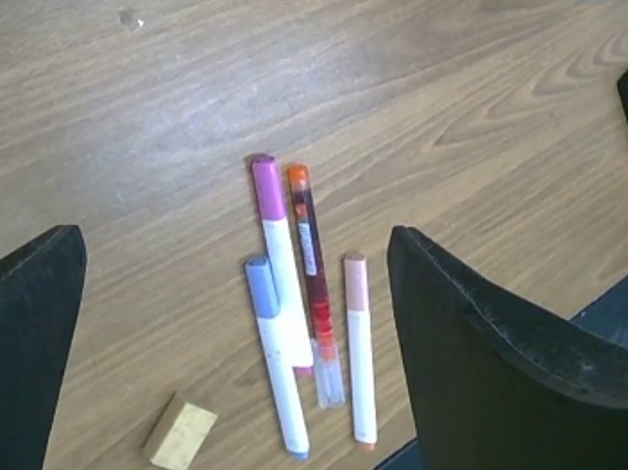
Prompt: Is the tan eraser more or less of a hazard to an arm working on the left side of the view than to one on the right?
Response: More.

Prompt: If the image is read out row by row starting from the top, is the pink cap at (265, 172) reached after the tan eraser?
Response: No.

